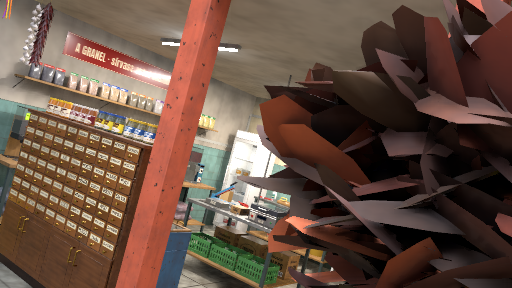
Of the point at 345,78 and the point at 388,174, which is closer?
the point at 345,78

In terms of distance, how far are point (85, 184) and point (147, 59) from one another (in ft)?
11.31

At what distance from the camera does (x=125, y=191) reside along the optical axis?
10.942 ft

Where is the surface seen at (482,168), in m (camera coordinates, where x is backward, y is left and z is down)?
(-0.158, -0.082, 0.009)

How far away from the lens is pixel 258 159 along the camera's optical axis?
803.2 cm

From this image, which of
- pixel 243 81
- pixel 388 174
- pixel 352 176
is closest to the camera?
pixel 352 176

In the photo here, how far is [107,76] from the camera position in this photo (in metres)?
6.18

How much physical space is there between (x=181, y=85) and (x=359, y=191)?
9.833ft

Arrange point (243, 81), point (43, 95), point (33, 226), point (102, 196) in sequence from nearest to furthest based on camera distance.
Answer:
point (102, 196)
point (33, 226)
point (43, 95)
point (243, 81)

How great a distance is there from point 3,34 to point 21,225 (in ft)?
7.61

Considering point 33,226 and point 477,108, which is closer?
point 477,108

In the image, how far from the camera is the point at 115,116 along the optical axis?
378.5cm

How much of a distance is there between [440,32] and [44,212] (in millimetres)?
4271

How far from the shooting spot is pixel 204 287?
504.0 cm

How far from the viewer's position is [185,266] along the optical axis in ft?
18.48

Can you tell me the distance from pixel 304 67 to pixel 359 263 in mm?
4934

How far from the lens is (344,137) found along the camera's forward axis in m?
0.21

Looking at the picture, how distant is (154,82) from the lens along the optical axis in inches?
269.76

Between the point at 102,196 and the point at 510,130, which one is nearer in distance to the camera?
the point at 510,130

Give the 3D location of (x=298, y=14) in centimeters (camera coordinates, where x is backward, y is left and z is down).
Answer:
(-323.6, -31.2, -95.2)

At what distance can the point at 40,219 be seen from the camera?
3.91 meters

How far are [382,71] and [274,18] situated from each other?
3.44m

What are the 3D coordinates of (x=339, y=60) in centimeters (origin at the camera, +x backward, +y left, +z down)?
(-427.1, -81.0, -81.0)
